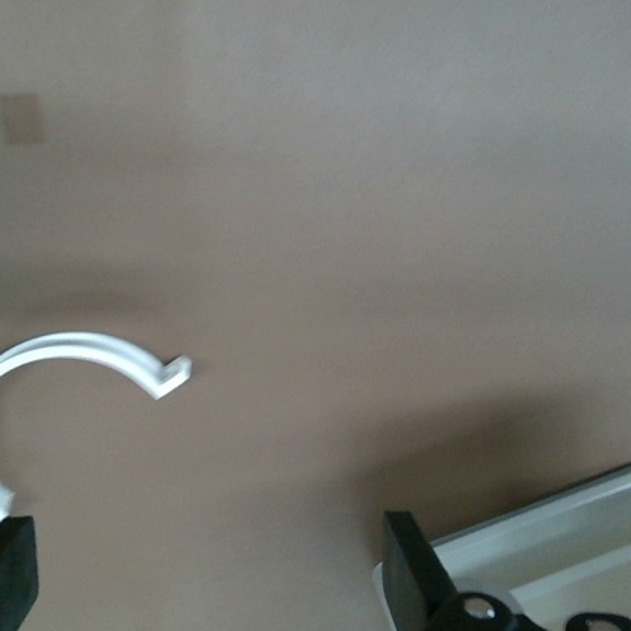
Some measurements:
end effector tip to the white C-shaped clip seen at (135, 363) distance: 25 cm
